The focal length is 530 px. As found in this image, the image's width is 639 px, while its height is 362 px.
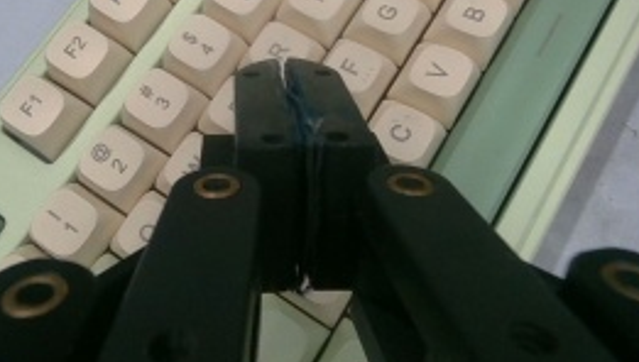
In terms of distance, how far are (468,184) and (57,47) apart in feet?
0.357

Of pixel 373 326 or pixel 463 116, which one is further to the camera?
pixel 463 116

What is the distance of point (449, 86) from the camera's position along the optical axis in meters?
0.132

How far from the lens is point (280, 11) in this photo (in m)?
0.141

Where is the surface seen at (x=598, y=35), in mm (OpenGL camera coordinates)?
(71, 38, -143)

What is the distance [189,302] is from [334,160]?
0.034 m

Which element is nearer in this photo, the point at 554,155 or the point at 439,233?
the point at 439,233

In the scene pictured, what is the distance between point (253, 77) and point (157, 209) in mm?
44

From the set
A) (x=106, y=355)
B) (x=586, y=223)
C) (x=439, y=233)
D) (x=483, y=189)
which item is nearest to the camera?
(x=106, y=355)

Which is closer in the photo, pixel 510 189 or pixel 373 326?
pixel 373 326

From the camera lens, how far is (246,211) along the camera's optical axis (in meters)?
0.072

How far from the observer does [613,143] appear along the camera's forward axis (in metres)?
0.156

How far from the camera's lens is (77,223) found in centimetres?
12.2

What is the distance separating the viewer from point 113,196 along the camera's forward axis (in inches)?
4.95

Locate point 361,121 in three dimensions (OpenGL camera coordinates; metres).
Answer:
(0.007, 0.010, -0.089)

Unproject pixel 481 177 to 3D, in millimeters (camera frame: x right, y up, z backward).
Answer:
(36, 1, -127)

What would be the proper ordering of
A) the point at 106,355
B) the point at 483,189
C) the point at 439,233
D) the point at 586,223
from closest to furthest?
the point at 106,355
the point at 439,233
the point at 483,189
the point at 586,223

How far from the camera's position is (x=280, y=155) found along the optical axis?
0.082 metres

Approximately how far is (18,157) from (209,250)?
0.098 meters

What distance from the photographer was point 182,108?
0.130 metres

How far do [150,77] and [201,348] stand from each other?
96mm

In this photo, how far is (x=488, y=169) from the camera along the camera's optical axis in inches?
5.02

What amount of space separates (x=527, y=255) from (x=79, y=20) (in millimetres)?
131
